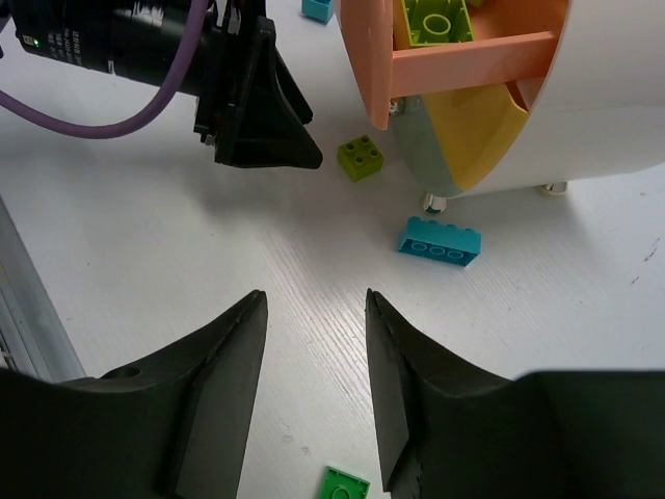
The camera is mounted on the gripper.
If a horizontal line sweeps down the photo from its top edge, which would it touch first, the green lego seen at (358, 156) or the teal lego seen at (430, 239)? the green lego
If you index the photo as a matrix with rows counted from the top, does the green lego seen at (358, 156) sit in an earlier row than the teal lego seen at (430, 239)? yes
